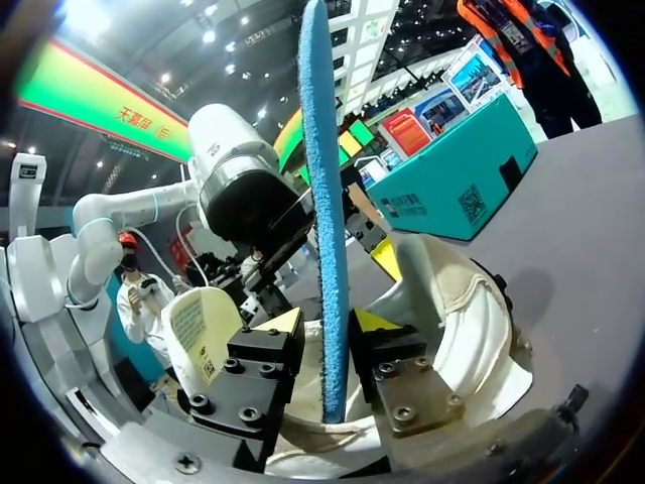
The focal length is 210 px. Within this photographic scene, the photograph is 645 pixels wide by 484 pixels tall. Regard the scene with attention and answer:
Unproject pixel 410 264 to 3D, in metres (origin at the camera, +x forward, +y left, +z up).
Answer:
(0.106, -0.044, -0.017)

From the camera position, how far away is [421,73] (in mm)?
6372

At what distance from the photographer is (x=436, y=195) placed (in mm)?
271

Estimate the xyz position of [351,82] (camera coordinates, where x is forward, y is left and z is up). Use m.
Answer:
(6.642, -0.905, 5.683)

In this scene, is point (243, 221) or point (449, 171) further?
point (449, 171)

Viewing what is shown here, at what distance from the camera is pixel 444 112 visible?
578.3cm

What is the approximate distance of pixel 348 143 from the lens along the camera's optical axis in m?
7.407

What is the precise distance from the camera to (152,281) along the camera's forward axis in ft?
3.363

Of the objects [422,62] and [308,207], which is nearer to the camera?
[308,207]

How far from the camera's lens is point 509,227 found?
7.92 inches

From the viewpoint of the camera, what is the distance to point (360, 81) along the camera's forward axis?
6731 mm

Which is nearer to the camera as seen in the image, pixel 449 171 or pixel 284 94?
pixel 449 171

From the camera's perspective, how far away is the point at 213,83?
4.218 metres

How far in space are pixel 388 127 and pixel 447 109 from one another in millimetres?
2366

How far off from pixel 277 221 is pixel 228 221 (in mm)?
45

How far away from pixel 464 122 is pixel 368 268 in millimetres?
360

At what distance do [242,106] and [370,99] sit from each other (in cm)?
493.7
